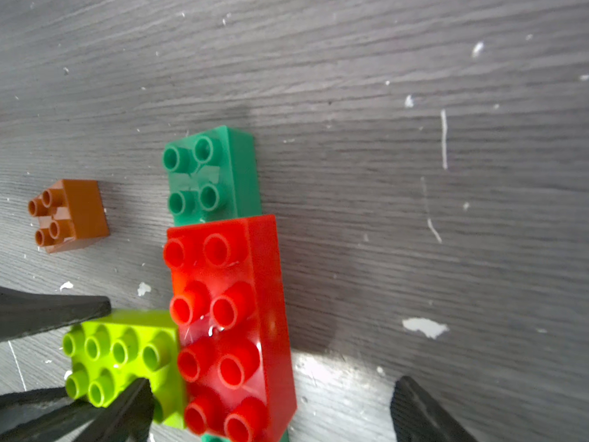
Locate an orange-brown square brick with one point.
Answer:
(67, 216)

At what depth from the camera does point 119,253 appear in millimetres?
166

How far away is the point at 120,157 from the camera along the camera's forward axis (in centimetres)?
15.8

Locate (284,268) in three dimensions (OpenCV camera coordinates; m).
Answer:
(-0.005, 0.018, 0.122)

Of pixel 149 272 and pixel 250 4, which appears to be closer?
pixel 250 4

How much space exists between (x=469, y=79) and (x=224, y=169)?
3.25 inches

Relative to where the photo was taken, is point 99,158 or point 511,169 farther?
point 99,158

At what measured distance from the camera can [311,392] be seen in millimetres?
121

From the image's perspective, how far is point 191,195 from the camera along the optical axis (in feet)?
0.370

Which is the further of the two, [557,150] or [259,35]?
[259,35]

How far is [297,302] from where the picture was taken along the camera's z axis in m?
0.121

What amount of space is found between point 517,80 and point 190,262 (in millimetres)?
111

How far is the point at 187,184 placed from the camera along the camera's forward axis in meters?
0.117

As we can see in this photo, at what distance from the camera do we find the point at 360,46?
10.3cm

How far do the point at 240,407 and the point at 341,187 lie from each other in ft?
0.252

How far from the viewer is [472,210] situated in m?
0.093

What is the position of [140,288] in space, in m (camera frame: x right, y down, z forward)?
(-0.087, 0.035, 0.160)

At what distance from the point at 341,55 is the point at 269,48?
0.030 metres
